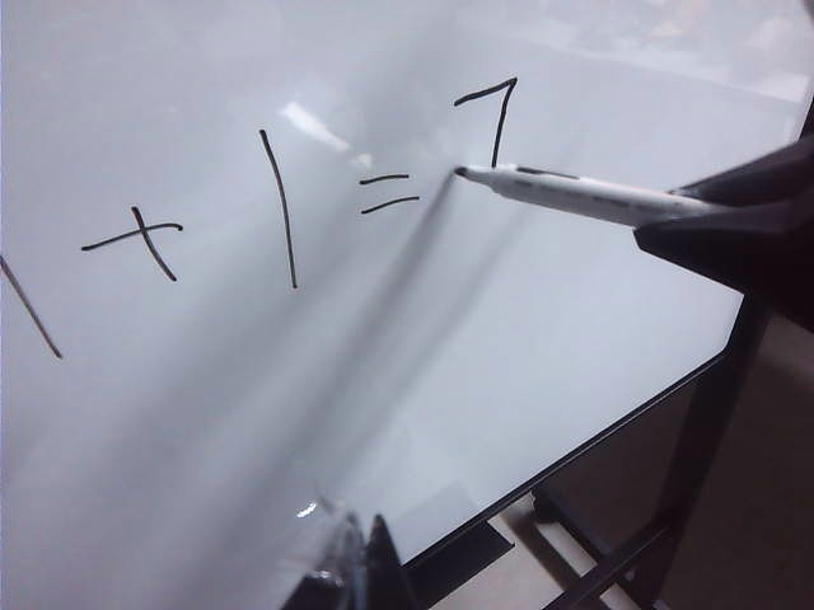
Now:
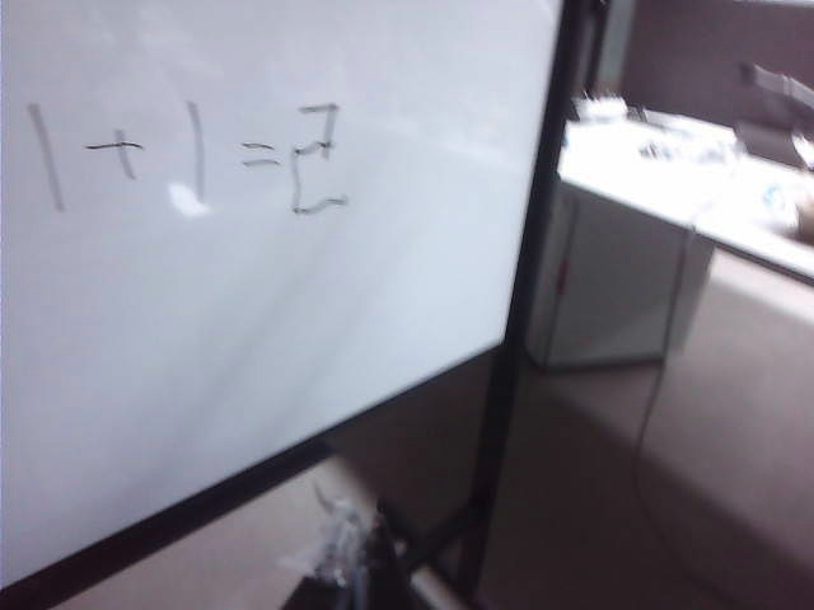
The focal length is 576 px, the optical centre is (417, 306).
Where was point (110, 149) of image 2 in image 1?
[130, 239]
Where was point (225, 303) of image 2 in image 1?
[348, 409]
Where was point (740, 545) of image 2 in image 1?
out of view
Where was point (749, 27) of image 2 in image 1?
out of view
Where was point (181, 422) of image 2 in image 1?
[301, 556]
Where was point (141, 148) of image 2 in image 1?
[180, 227]
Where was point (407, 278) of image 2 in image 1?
[607, 312]
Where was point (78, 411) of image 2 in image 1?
[157, 584]
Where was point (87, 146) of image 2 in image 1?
[86, 247]
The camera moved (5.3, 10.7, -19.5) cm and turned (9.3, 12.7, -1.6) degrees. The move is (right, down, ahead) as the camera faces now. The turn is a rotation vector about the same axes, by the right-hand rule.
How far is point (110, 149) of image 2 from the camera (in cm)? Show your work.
In image 1: (130, 239)
Lens distortion: small
With the camera's turn undone = (130, 239) rotated by (-9.3, -12.7, 1.6) degrees = (-48, 319)
Parallax in y = 319 - 149 = 170 px
Pixels from centre = 319 - 306 = 13 px
Depth = (focal length * move down - pixels from centre * move ahead) / parallax = (576 * 10.7 - 13 * (-19.5)) / 170 = (6163.2 - (-253.5)) / 170 = 6416.7 / 170 = 37.7 cm
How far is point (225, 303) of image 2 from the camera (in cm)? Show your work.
In image 1: (348, 409)
Lens distortion: small
With the camera's turn undone = (348, 409) rotated by (-9.3, -12.7, 1.6) degrees = (201, 514)
Parallax in y = 514 - 303 = 211 px
Pixels from centre = 514 - 306 = 208 px
Depth = (focal length * move down - pixels from centre * move ahead) / parallax = (576 * 10.7 - 208 * (-19.5)) / 211 = (6163.2 - (-4056)) / 211 = 10219.2 / 211 = 48.4 cm
